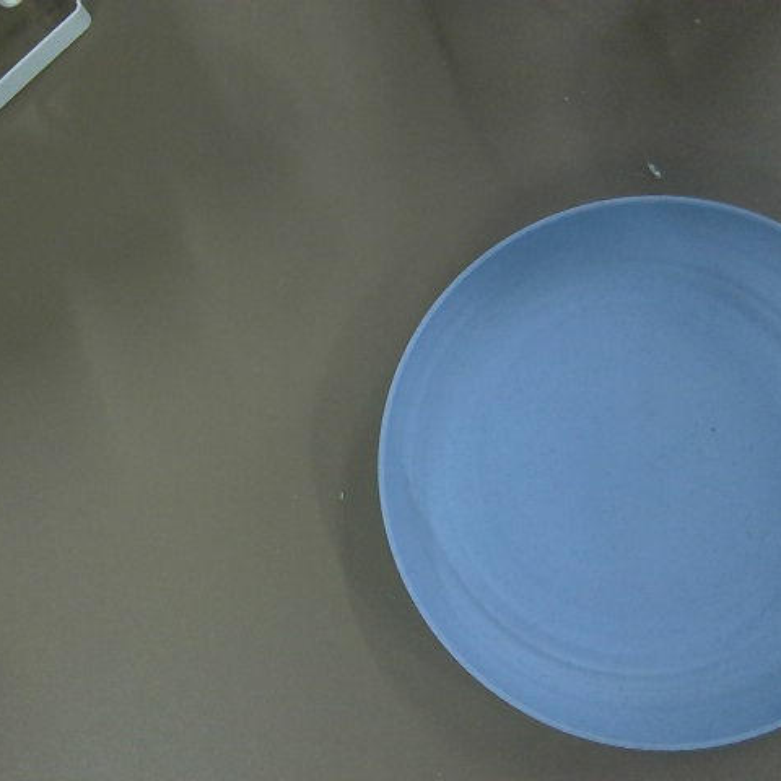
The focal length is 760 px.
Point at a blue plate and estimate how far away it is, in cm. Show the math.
Location: (612, 472)
Edges: (600, 202), (600, 741)
Apparent size = 741 - 202 = 539 px
Physical size ≈ 23.1 cm
Depth = focal length × physical size / apparent size = 760 × 23.1 / 539 = 32.6 cm
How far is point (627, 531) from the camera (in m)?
0.333
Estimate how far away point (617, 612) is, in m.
0.332
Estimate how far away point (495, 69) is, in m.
0.351
